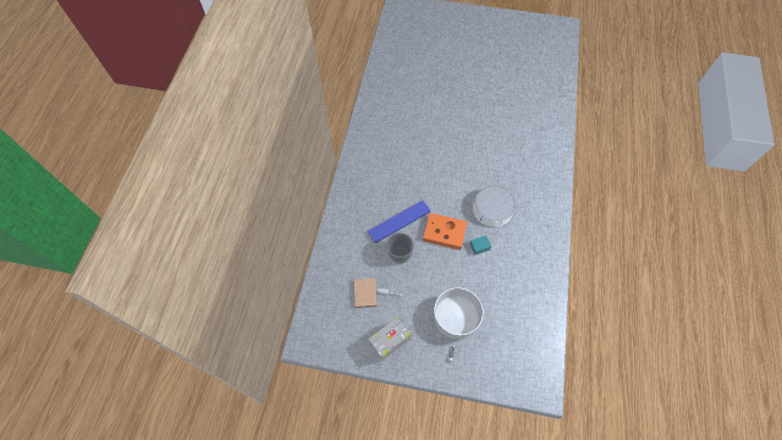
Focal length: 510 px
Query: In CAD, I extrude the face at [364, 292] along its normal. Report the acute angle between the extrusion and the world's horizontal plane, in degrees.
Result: 90
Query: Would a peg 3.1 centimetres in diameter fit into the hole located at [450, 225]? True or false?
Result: False.
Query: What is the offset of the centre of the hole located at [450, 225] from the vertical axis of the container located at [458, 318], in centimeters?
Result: 19.1
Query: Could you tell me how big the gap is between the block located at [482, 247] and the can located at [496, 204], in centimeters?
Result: 2.9
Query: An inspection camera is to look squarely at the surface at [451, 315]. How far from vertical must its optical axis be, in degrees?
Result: 0
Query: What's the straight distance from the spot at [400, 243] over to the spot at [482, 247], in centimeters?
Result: 16.7
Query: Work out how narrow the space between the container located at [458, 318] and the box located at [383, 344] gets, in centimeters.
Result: 5.4
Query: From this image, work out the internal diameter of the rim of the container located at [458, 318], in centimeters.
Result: 8.8
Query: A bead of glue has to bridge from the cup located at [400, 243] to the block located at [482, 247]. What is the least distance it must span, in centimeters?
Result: 12.1
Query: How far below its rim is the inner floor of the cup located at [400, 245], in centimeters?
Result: 4.5
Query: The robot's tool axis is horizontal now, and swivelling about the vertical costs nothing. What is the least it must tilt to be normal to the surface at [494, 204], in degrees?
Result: 90
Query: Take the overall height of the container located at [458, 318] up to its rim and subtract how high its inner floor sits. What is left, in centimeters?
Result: 3.7
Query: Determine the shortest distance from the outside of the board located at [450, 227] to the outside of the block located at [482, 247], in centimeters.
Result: 1.5
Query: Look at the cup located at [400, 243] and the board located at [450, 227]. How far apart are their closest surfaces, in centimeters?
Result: 3.1
